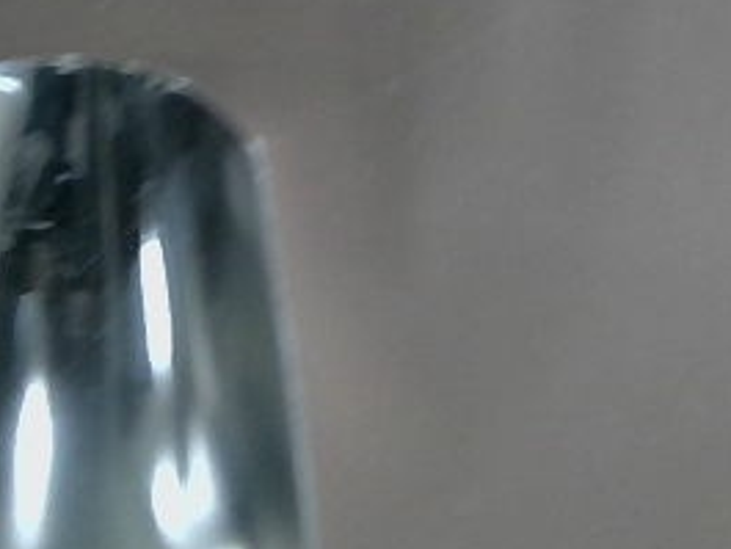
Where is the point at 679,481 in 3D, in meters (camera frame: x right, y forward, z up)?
(0.069, 0.292, -0.045)

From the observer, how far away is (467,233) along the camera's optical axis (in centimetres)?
27.1

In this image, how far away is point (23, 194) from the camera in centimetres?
24.7

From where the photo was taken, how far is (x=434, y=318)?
0.899 feet

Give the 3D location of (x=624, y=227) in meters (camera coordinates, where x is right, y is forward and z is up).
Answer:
(0.055, 0.278, 0.010)

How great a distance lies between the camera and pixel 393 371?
0.275m

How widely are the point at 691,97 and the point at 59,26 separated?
13.3 centimetres

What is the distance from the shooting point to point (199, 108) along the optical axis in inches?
10.01

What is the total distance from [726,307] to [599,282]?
0.097 feet

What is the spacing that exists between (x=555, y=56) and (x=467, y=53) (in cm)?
1.9

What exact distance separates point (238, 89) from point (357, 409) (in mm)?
73

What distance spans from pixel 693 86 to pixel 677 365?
0.061 metres

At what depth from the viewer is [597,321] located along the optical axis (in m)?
0.281

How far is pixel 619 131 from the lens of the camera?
273 mm

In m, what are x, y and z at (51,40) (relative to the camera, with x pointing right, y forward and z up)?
(-0.062, 0.247, 0.047)

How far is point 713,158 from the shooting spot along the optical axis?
0.278m

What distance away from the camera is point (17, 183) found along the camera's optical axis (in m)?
0.247
